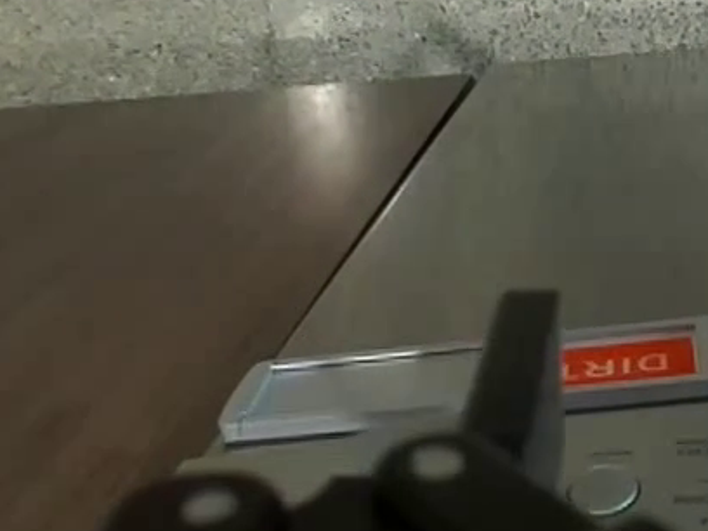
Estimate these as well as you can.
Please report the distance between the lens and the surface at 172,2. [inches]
Maybe 45.5 inches.
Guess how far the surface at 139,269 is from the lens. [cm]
Approximately 69.9 centimetres.
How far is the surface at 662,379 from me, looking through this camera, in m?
0.431 metres or so.
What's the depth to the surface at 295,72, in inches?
It's about 45.3 inches away.
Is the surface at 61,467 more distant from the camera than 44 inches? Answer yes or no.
no
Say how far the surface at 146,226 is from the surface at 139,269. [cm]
Just about 7.1 centimetres.
